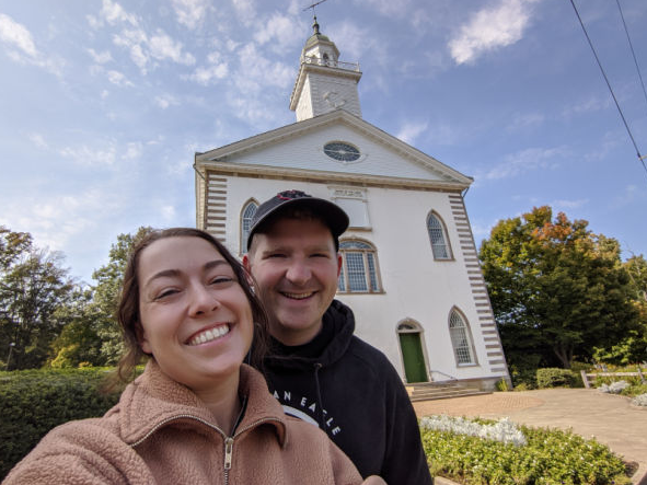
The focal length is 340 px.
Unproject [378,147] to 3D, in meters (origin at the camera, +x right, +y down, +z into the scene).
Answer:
(3.01, -5.25, 18.79)

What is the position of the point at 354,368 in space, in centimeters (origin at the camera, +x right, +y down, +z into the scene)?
(19, 79, 215)

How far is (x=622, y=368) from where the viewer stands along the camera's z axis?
19151 mm

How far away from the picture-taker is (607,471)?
14.6 ft

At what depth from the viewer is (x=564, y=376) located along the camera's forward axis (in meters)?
16.9

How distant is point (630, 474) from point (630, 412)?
6.32 metres

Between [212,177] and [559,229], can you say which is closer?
[212,177]

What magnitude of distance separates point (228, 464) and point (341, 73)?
25974 millimetres

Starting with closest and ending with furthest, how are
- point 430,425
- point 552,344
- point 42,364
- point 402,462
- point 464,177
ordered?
point 402,462 → point 430,425 → point 464,177 → point 552,344 → point 42,364

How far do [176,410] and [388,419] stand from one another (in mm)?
1446

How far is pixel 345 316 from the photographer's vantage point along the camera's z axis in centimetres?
248

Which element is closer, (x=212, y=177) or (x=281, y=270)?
(x=281, y=270)

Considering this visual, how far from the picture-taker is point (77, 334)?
1108 inches

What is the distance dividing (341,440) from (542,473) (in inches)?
168

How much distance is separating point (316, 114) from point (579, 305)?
20675 millimetres

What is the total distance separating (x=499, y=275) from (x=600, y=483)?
22290 mm

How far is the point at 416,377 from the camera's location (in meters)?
14.9

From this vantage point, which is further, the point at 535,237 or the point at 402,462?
the point at 535,237

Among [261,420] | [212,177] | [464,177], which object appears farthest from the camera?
[464,177]

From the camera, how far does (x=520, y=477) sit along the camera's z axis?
433 centimetres

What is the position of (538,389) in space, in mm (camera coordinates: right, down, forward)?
(10581, 7226, 16892)

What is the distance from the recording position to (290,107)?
90.4ft

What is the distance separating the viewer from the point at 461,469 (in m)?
5.09
